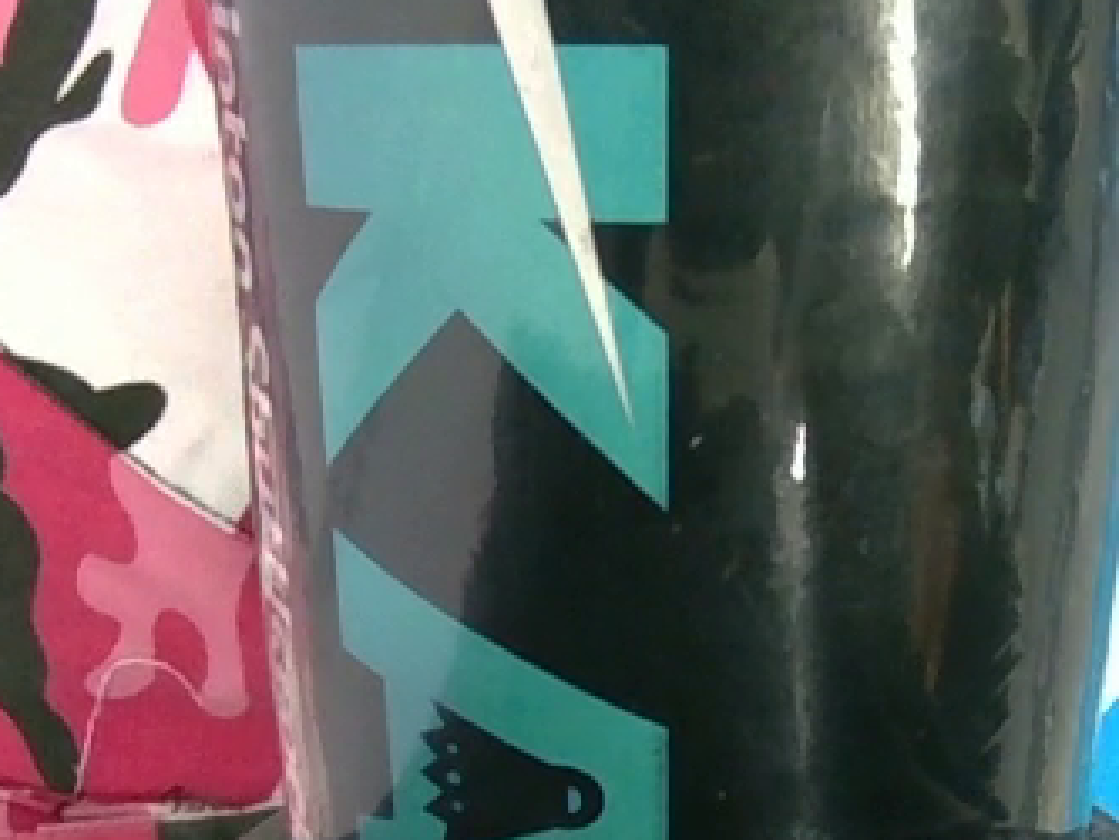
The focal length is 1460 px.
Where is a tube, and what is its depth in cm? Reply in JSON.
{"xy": [693, 95], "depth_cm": 7.7}
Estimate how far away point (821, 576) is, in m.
0.088
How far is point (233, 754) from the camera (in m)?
0.255
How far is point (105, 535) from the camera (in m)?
0.247
